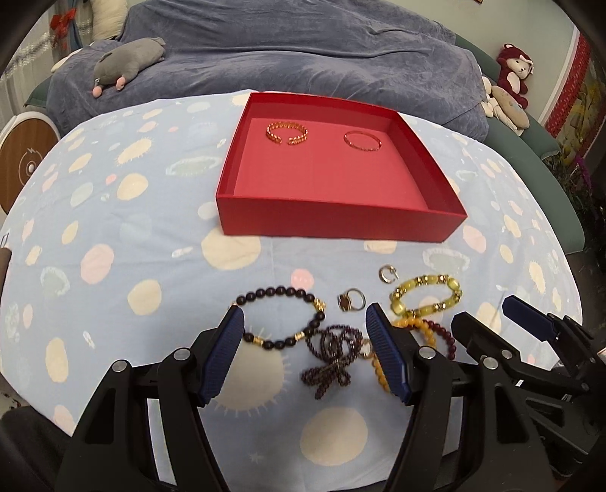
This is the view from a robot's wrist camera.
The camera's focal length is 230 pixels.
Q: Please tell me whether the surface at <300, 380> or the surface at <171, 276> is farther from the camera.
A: The surface at <171, 276>, I'd say.
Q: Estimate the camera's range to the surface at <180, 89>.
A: That's 63.6 centimeters.
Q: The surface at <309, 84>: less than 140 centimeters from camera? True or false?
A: true
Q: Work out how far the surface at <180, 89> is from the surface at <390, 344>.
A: Straight line: 96.9 centimeters.
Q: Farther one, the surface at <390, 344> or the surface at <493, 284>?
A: The surface at <493, 284> sits farther back.
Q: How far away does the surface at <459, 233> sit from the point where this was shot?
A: Somewhere near 25.2 centimeters.
